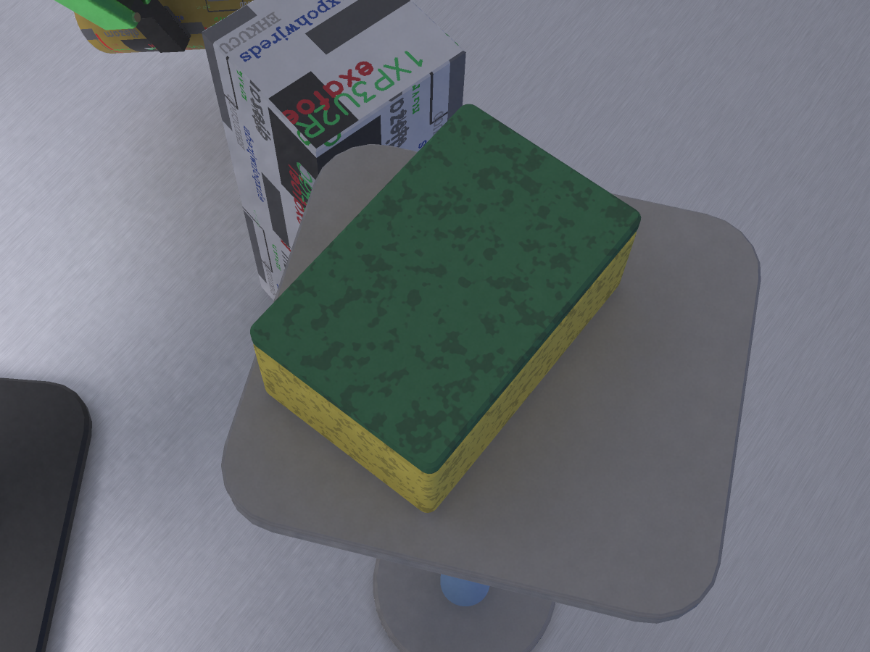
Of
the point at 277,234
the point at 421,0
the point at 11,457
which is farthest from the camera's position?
the point at 421,0

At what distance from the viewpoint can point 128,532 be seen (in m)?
0.588

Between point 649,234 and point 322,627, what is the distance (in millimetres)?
293

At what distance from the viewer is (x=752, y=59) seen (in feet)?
2.368

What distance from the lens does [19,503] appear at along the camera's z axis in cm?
58.3

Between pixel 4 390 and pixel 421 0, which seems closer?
pixel 4 390

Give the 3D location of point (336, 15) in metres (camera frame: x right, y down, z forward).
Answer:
(-0.038, -0.119, 0.464)

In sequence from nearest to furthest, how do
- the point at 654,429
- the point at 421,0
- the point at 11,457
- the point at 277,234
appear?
the point at 654,429, the point at 277,234, the point at 11,457, the point at 421,0

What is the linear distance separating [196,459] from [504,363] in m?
0.340

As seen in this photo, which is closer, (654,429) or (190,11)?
(654,429)

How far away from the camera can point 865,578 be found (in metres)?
0.585

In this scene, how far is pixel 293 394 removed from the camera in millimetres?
316

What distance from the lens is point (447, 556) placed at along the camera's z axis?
0.317 metres

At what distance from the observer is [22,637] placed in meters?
0.555

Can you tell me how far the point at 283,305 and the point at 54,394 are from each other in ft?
1.122

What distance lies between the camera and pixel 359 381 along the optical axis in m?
0.296

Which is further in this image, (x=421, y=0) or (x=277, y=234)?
(x=421, y=0)

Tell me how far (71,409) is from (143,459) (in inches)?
1.74

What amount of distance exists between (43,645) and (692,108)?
45.5cm

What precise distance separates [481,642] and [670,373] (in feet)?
0.854

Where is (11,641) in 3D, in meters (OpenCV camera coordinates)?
(-0.194, 0.145, 0.554)

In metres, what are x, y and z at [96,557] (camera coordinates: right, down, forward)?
(-0.163, 0.112, 0.582)

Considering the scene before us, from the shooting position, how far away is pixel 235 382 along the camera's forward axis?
24.55 inches
